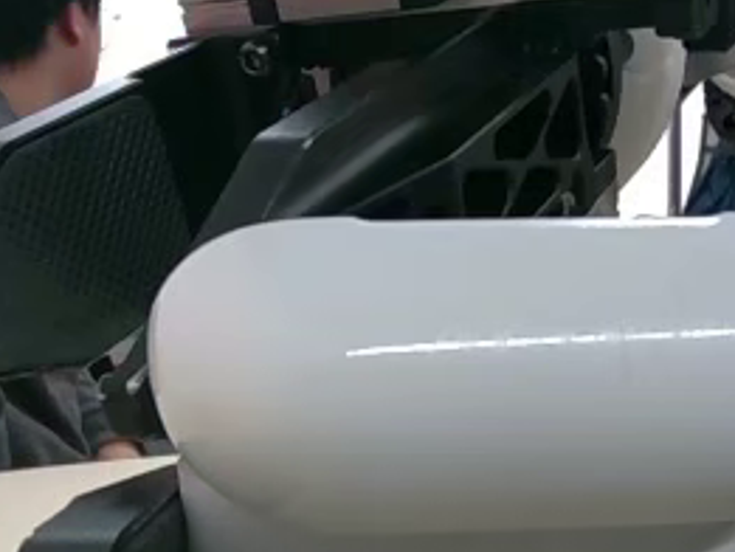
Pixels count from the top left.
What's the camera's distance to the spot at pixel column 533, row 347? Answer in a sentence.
In this image, the depth of the spot at pixel column 533, row 347 is roughly 7.7 centimeters.
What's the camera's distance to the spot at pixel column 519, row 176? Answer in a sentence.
In this image, the depth of the spot at pixel column 519, row 176 is roughly 13.9 centimeters.
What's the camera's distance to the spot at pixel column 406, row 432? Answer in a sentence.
In this image, the depth of the spot at pixel column 406, row 432 is roughly 7.5 centimeters.
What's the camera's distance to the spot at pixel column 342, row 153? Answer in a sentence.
In this image, the depth of the spot at pixel column 342, row 153 is roughly 11.6 centimeters.
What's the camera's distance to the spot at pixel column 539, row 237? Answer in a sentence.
In this image, the depth of the spot at pixel column 539, row 237 is roughly 8.5 centimeters.
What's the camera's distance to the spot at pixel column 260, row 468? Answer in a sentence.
In this image, the depth of the spot at pixel column 260, row 468 is roughly 7.6 centimeters.
